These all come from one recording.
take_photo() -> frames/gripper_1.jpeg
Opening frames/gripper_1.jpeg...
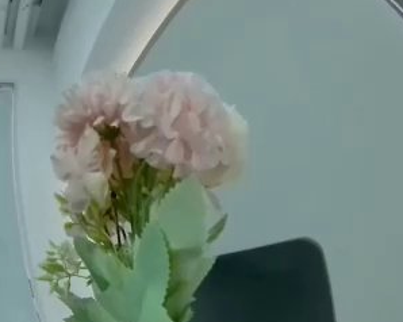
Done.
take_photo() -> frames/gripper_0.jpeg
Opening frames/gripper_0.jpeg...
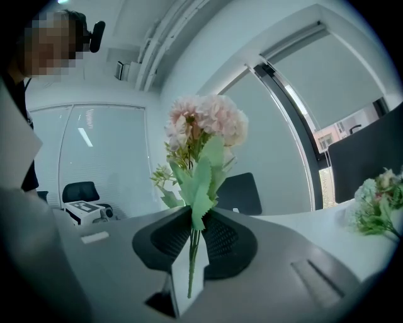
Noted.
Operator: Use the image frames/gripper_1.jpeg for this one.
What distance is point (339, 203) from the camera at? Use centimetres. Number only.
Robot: 30.7
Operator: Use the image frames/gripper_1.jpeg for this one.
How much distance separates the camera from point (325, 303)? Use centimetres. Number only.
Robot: 15.2
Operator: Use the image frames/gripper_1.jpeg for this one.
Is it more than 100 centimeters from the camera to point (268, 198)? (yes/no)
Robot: no
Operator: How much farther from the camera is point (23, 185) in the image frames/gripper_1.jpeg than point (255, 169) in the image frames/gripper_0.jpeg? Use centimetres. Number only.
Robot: 23.5
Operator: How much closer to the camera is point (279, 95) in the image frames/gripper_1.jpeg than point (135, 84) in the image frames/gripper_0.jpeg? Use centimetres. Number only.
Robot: 88.5
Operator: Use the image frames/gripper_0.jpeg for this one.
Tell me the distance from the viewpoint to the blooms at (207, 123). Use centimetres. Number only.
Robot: 10.0
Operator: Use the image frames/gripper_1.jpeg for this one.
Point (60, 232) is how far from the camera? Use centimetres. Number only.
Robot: 81.4
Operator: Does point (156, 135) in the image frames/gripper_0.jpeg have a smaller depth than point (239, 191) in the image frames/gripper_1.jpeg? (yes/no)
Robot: no
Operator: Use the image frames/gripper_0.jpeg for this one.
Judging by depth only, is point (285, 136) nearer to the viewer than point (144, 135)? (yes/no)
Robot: yes
